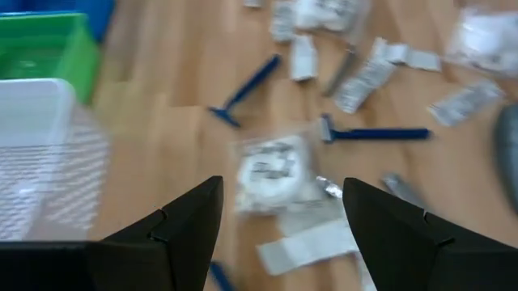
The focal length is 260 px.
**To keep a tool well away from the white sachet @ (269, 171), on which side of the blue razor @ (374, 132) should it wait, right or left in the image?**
Right

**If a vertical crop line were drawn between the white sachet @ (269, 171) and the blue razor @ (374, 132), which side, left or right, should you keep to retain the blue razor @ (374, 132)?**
Right

